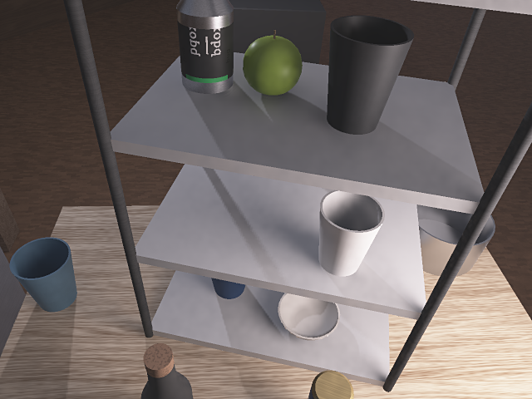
Input: pixel 207,285 further than 20 inches from cam
Return a boolean.
Output: True
Input: Need depth of the cup near 363,70 from the camera.
Output: About 16.9 inches.
Input: Depth to pixel 282,63, please.
Output: About 19.7 inches.
